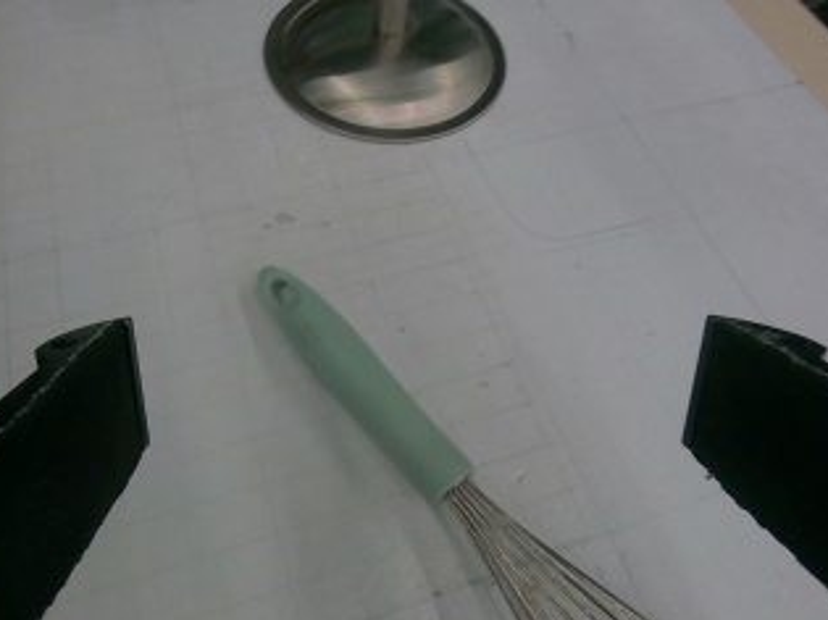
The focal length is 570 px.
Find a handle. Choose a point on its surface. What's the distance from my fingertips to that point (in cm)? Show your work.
Where the fingertips would meet: pixel (396, 348), depth ≈ 11.2 cm
Handle: pixel (353, 374), depth ≈ 23.0 cm
Ahead = object depth − fingertip depth = 23.0 − 11.2 = 11.8 cm
Right of the fingertips ≈ -0.8 cm
Down from the fingertips ≈ 1.7 cm
Total distance = √(ahead² + right² + down²) = √(11.8² + (-0.8)² + 1.7²) = 11.9 cm
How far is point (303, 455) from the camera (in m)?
0.235
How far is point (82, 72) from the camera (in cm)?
33.3
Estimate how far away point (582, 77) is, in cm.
35.1
